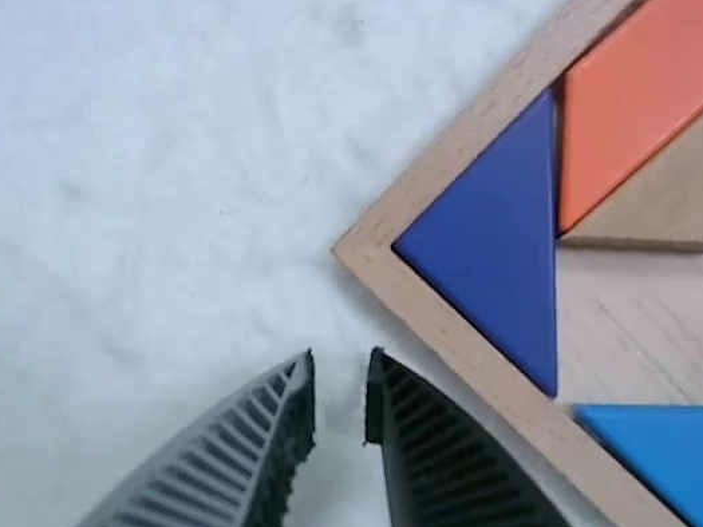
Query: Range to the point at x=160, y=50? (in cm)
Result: The camera is 15.1 cm from the point at x=160, y=50.
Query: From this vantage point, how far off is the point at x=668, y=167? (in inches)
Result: The depth is 4.9 in.
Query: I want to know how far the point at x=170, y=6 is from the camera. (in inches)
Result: It's about 5.9 in away.
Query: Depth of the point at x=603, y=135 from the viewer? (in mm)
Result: 126 mm or so.
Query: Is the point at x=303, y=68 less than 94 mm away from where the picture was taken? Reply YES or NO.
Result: NO
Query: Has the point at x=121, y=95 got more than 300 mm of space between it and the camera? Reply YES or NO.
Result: NO
